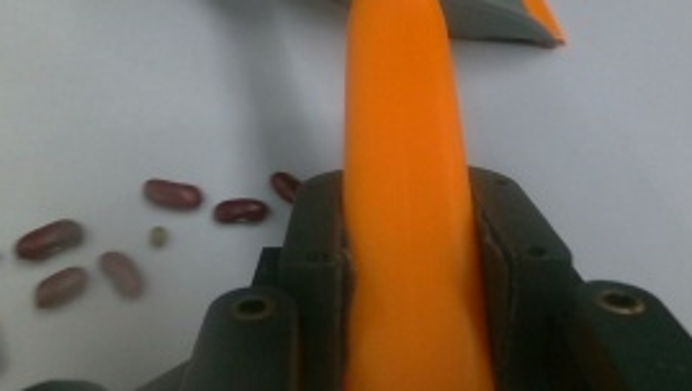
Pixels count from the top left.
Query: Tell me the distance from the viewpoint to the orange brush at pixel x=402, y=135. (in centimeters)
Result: 8.9 cm
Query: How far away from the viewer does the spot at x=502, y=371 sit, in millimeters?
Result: 79 mm
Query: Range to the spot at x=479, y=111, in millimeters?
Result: 196 mm
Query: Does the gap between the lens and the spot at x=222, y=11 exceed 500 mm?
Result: No
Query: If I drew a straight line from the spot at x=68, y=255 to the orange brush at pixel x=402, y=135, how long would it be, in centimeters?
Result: 10.0 cm
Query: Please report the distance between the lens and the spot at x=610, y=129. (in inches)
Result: 8.0 in
